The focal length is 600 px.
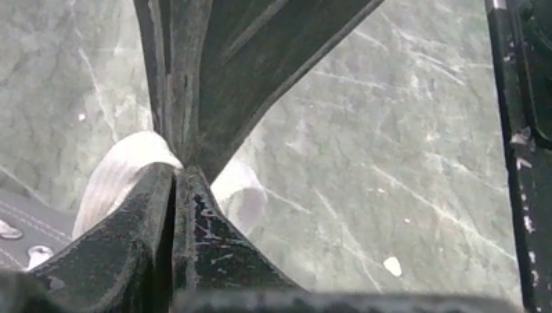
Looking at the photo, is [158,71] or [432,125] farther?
[432,125]

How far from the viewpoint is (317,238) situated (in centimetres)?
31.8

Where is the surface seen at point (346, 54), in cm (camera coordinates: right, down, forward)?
(4.4, -6.6, 38.9)

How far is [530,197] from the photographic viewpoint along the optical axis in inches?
14.69

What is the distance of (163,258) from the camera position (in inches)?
3.77

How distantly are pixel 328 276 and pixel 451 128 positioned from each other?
0.442ft

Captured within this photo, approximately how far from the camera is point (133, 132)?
12.44 inches

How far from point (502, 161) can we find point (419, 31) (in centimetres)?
10.4

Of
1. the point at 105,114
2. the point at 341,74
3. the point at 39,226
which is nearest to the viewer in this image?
the point at 39,226

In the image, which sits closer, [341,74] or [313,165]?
[313,165]

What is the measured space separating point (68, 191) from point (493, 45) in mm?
312

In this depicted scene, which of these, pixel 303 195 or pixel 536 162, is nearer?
pixel 303 195

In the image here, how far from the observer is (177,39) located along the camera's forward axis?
0.424 feet

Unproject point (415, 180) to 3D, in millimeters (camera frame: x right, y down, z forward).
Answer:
(78, 13, 355)

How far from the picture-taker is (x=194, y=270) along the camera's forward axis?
83mm

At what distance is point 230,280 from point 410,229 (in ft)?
0.882

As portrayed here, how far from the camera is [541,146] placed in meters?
0.393

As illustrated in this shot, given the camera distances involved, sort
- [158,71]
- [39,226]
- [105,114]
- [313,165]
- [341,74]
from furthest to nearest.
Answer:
[341,74] > [313,165] > [105,114] > [39,226] > [158,71]

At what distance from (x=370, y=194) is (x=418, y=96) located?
8.5 centimetres

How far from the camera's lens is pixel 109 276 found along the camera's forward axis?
0.080 metres

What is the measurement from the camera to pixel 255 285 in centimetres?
8.0

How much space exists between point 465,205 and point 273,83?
0.236m

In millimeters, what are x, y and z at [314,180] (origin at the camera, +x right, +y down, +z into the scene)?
(20, 13, 335)
